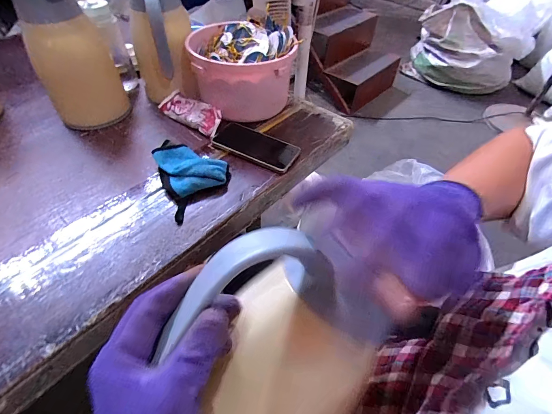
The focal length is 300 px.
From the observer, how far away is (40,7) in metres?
0.494

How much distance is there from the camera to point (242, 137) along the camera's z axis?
62.8cm

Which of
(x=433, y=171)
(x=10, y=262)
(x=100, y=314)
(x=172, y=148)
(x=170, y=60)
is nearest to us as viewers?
(x=100, y=314)

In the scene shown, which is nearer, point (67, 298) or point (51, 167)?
point (67, 298)

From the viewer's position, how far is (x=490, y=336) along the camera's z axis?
0.698 ft

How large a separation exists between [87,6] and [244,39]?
12.77 inches

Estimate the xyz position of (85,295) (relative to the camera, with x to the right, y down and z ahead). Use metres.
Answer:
(-0.245, 0.114, 0.384)

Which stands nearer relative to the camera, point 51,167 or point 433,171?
point 51,167

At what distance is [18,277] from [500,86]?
289.5 cm

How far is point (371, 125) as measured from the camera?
195.7cm

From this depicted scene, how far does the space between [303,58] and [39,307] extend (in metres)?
0.997

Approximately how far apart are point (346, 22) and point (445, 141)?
1.038 metres

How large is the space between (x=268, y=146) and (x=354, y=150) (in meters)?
1.366

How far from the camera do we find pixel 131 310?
20.0cm

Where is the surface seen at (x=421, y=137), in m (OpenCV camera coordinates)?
(0.943, -0.453, 1.935)

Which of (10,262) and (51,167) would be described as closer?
(10,262)

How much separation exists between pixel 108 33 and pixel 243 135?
383 millimetres

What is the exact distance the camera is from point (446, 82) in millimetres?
2278

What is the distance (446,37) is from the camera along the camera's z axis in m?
2.029

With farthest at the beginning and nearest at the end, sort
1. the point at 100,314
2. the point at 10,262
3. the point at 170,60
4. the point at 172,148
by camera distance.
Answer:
the point at 170,60 → the point at 172,148 → the point at 10,262 → the point at 100,314

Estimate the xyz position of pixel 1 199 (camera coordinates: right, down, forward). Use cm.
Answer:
(-44.8, -1.2, 48.6)

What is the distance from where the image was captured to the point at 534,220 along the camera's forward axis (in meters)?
0.296

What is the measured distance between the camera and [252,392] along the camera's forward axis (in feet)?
0.708
